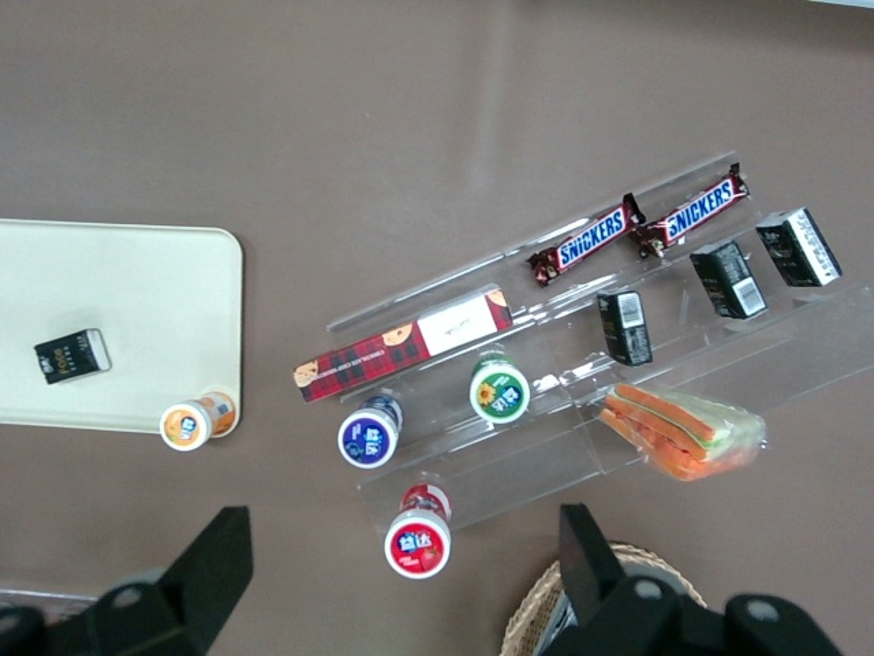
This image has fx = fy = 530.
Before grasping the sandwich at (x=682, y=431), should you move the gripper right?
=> yes
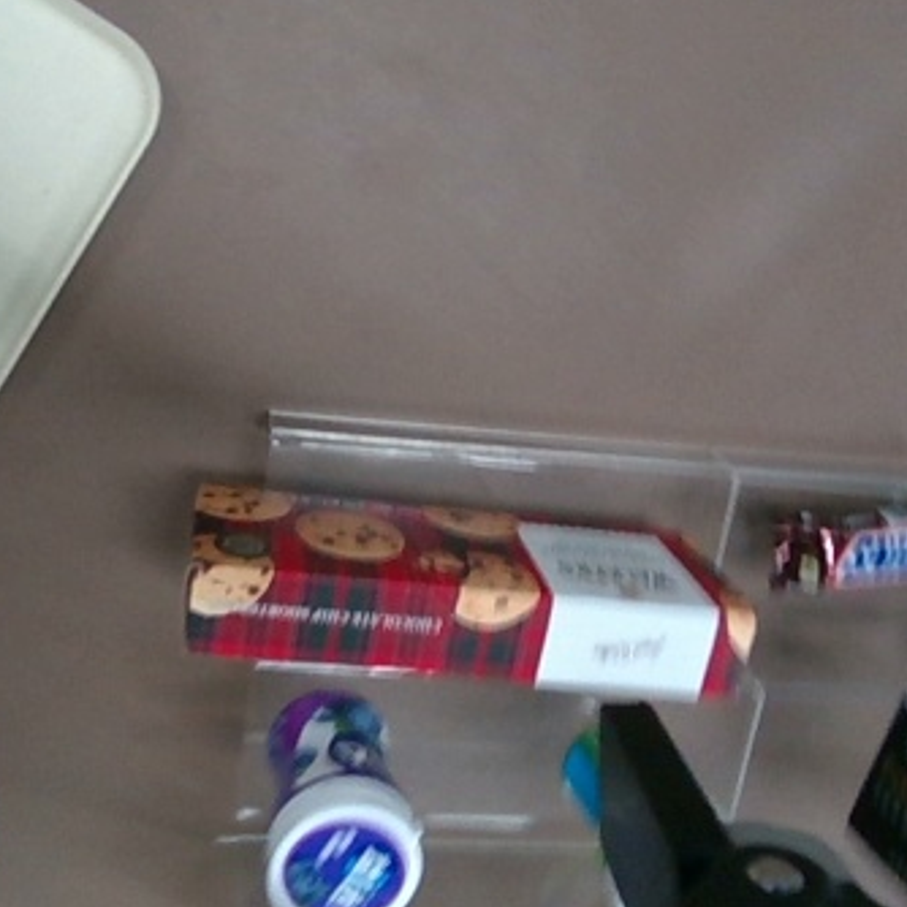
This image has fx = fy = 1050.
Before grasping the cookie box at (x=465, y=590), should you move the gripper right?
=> yes
